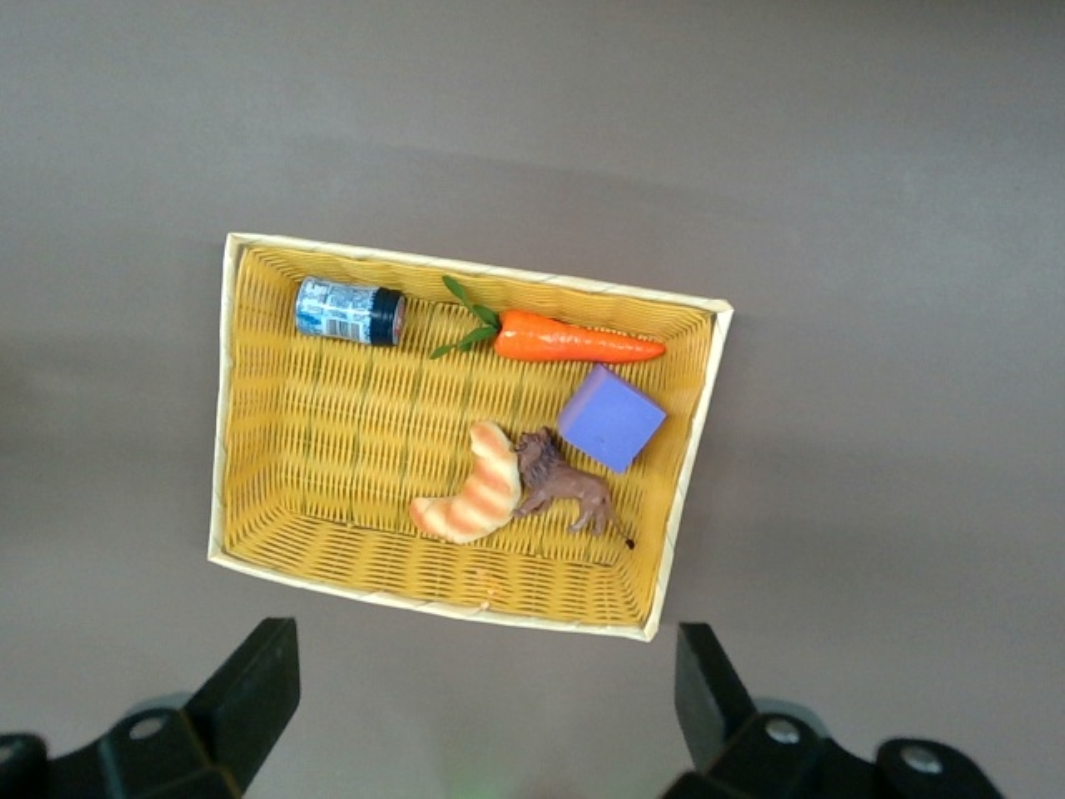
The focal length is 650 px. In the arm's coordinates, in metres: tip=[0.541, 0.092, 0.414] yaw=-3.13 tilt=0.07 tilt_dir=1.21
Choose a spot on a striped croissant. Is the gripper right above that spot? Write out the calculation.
Striped croissant: at (463, 516)
Going straight down, the gripper lands at: (531, 385)
Error right in the picture ≈ -0.060 m
Error up in the picture ≈ -0.111 m
Picture right, in the arm's axes = (cos(yaw), sin(yaw)) = (cos(-3.13), sin(-3.13)) = (-1.000, -0.012)
Picture up, in the arm's axes = (-sin(yaw), cos(yaw)) = (0.012, -1.000)
Move = error right × picture right + error up × picture up = -0.060 × (-1.000, -0.012) + (-0.111) × (0.012, -1.000) = (0.059, 0.112) m
Goal = tip + move = (0.541, 0.092) + (0.059, 0.112) = (0.600, 0.204) m
Distance to move = √(0.059² + 0.112²) = 0.127 m
Lined up (within 0.02 m)? 0.127 ≥ 0.02, so no
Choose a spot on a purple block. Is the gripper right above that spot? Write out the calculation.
Purple block: at (608, 420)
Going straight down, the gripper lands at: (531, 385)
Error right in the picture ≈ 0.062 m
Error up in the picture ≈ -0.020 m
Picture right, in the arm's axes = (cos(yaw), sin(yaw)) = (cos(-3.13), sin(-3.13)) = (-1.000, -0.012)
Picture up, in the arm's axes = (-sin(yaw), cos(yaw)) = (0.012, -1.000)
Move = error right × picture right + error up × picture up = 0.062 × (-1.000, -0.012) + (-0.020) × (0.012, -1.000) = (-0.062, 0.019) m
Goal = tip + move = (0.541, 0.092) + (-0.062, 0.019) = (0.479, 0.111) m
Distance to move = √((-0.062)² + 0.019²) = 0.065 m
Lined up (within 0.02 m)? 0.065 ≥ 0.02, so no
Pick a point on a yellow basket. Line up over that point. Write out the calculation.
Yellow basket: at (338, 431)
Going straight down, the gripper lands at: (531, 385)
Error right in the picture ≈ -0.174 m
Error up in the picture ≈ -0.042 m
Picture right, in the arm's axes = (cos(yaw), sin(yaw)) = (cos(-3.13), sin(-3.13)) = (-1.000, -0.012)
Picture up, in the arm's axes = (-sin(yaw), cos(yaw)) = (0.012, -1.000)
Move = error right × picture right + error up × picture up = -0.174 × (-1.000, -0.012) + (-0.042) × (0.012, -1.000) = (0.173, 0.044) m
Goal = tip + move = (0.541, 0.092) + (0.173, 0.044) = (0.714, 0.136) m
Distance to move = √(0.173² + 0.044²) = 0.179 m
Already lined up (within 0.02 m)? 0.179 ≥ 0.02, so no
